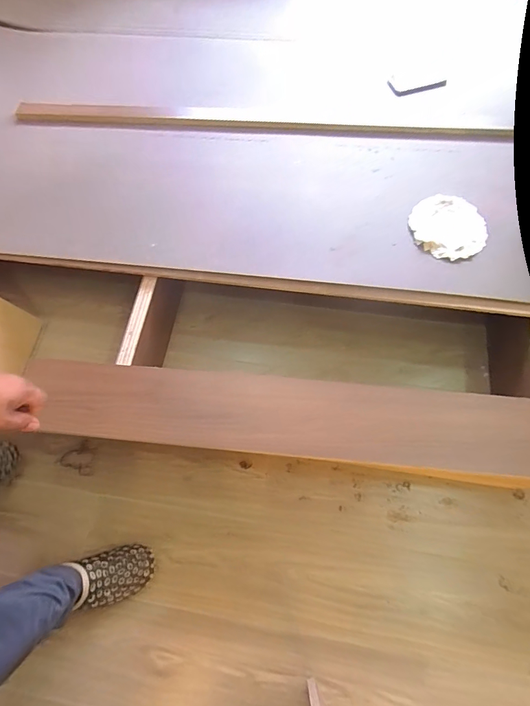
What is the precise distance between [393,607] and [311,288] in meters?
0.737

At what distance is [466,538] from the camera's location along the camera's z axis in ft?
2.860

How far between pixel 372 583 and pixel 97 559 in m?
0.619

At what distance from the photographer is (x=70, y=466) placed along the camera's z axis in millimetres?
970

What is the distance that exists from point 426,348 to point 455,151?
0.533 m

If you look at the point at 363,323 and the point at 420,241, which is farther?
the point at 363,323

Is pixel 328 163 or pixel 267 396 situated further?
pixel 328 163

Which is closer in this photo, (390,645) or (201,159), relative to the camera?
(390,645)

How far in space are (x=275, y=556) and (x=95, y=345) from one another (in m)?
0.760

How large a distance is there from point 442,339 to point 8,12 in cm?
185.1

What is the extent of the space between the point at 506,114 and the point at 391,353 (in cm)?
161.2

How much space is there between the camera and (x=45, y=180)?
1.229 m

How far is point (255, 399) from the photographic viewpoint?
2.539 ft

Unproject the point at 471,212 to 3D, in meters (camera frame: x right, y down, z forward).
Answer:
(0.504, -0.343, 0.923)

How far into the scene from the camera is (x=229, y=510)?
919 mm

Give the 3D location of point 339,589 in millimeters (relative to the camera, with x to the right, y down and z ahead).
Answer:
(169, 532, 851)

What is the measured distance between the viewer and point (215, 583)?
0.862 meters

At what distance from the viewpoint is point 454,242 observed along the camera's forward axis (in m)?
0.893

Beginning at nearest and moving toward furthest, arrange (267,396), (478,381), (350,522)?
(267,396) < (350,522) < (478,381)

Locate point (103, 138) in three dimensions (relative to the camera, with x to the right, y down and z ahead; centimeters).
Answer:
(-49.4, -65.7, 115.4)

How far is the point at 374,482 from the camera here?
0.928 m

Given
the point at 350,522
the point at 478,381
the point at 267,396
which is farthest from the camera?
the point at 478,381

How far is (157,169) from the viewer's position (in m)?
1.125
